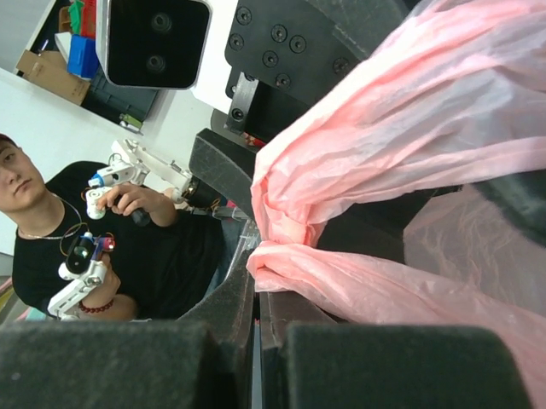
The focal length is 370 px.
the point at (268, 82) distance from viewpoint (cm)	14.3
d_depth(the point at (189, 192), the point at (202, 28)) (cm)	99.5
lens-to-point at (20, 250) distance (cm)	100.4
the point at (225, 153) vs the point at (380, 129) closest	point at (380, 129)
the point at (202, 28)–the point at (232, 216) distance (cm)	88.1
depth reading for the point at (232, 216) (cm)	103.5
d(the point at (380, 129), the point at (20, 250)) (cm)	118.2
